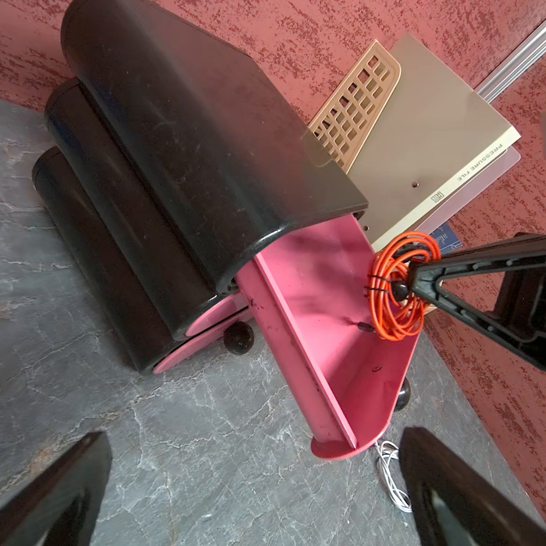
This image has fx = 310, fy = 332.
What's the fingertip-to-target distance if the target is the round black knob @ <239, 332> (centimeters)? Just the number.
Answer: 20.1
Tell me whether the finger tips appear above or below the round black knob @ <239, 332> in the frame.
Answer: below
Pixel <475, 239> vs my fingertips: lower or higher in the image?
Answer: higher
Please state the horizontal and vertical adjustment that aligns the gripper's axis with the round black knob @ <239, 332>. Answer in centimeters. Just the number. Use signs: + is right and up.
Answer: [-1.6, -9.6]
